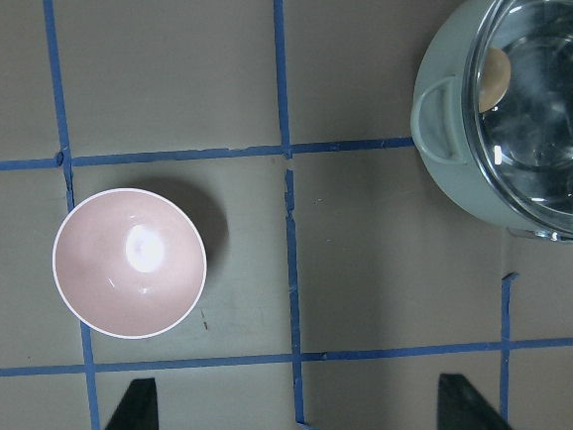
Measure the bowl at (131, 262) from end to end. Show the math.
Physical size ≈ 14.9 cm
Endpoints: (53, 263), (206, 263)
Apparent size = 206 - 53 = 153 px
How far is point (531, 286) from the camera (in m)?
0.51
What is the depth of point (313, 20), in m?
0.47
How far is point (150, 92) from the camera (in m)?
0.48
